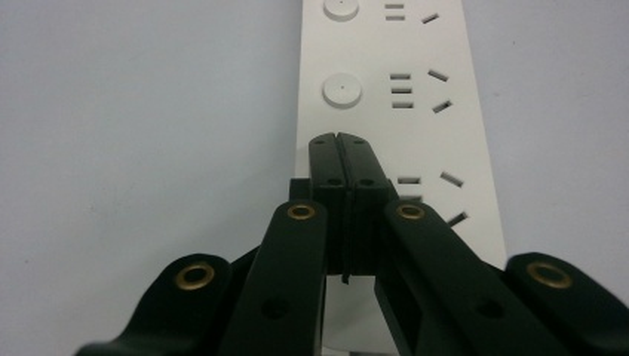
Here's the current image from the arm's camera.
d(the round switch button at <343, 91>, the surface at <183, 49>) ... 104 millimeters
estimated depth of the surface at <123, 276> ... 133 millimeters
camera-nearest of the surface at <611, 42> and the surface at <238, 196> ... The surface at <238, 196>
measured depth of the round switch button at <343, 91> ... 125 millimeters
